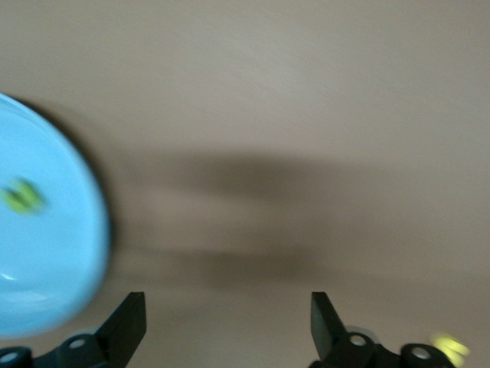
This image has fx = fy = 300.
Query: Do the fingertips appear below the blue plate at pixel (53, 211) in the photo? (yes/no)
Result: Yes.
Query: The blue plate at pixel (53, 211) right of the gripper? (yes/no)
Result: no
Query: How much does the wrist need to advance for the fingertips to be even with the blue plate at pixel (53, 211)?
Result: 7.2 cm from the fingertips.
